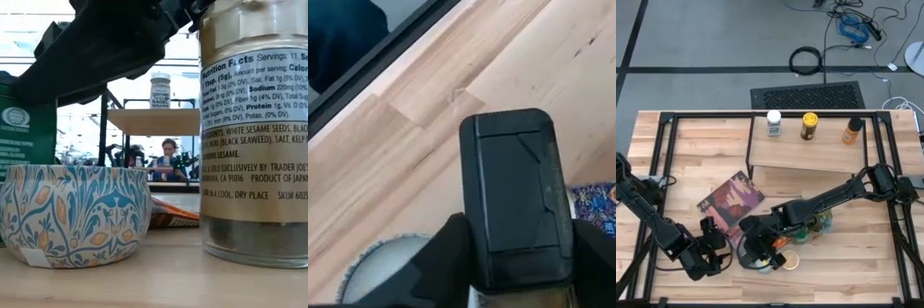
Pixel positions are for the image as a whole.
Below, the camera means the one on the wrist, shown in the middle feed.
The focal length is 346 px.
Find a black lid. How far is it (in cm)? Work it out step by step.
Location: (513, 193)
Edges: (507, 111), (525, 289)
Span in the image = sqrt((525 - 507)**2 + (289 - 111)**2) = 179 px
Actual span ~ 5.5 cm
Depth = focal length * actual span / span in the image = 346 * 5.5 / 179 = 10.6 cm
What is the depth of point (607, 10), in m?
0.239
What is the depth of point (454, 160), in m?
0.200
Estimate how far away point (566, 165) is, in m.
0.195
